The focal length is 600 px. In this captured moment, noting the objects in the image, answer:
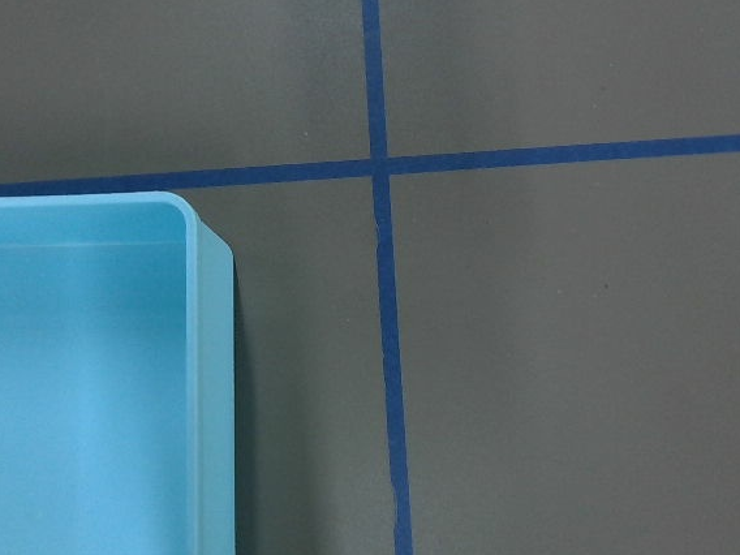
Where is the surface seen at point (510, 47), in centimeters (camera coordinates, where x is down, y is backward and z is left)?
(-14.0, -36.1, -8.5)

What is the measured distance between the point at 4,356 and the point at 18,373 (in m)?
0.01

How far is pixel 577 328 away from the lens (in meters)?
0.35

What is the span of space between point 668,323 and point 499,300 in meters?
0.10

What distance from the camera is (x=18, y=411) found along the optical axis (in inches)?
13.89

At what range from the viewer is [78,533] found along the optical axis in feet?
1.15

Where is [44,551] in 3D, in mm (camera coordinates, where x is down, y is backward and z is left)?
(158, -349, 188)

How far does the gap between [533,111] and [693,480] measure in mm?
236

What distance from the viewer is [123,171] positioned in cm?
36.1

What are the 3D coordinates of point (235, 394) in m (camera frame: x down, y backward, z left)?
(0.069, -0.356, 0.079)

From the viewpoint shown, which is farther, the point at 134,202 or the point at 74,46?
the point at 74,46

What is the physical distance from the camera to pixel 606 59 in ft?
1.18

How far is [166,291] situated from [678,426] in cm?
31.0

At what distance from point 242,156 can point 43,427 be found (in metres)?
0.20

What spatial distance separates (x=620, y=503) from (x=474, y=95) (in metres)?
0.26

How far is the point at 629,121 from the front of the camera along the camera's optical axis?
1.178 ft

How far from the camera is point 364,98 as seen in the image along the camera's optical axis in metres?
0.36

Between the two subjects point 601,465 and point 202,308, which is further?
point 601,465

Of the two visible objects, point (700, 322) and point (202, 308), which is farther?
point (700, 322)

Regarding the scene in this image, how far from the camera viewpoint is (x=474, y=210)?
35.8 centimetres

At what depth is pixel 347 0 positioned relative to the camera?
0.36m
